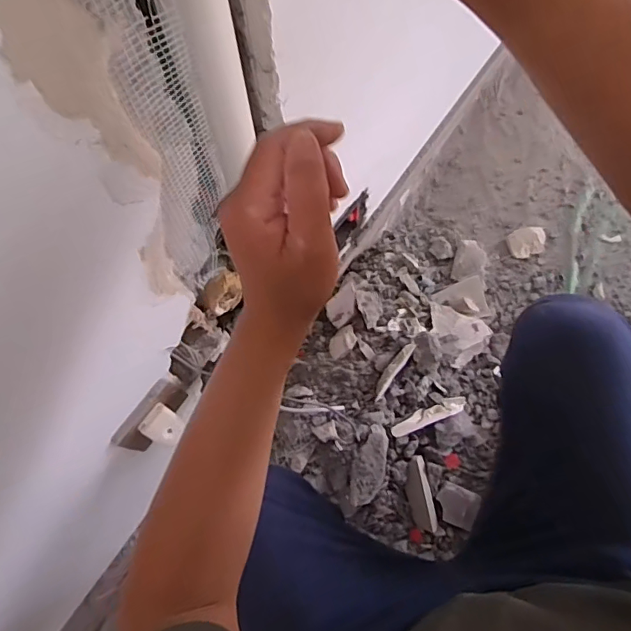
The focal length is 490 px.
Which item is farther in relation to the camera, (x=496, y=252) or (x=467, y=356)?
(x=496, y=252)

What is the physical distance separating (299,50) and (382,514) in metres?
0.75

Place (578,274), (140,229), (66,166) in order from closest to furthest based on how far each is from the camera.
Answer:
1. (66,166)
2. (140,229)
3. (578,274)

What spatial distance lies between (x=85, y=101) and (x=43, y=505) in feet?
1.54

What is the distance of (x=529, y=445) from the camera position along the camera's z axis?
0.50 m

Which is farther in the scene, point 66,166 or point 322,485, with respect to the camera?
point 322,485

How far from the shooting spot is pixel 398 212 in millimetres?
1016

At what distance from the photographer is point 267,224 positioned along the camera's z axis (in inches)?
10.77

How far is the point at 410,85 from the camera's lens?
885 millimetres

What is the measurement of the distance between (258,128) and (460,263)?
61.1 centimetres

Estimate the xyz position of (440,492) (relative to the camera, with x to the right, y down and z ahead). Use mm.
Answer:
(215, 303, 847)

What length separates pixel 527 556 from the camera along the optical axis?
486 mm

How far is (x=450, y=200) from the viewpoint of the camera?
3.412ft

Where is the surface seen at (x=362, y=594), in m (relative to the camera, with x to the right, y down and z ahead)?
(0.045, 0.268, 0.475)

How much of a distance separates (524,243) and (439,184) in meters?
0.22

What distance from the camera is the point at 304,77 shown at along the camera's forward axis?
2.477ft

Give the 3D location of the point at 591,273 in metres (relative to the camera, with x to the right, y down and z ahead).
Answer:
(0.541, -0.082, 0.971)

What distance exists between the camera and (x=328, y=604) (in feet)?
1.51

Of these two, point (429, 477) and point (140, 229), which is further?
point (429, 477)

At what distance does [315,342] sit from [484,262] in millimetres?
378

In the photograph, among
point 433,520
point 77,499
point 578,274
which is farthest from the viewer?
point 578,274

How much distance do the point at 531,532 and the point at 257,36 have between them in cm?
51.0

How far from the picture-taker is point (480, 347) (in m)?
0.92
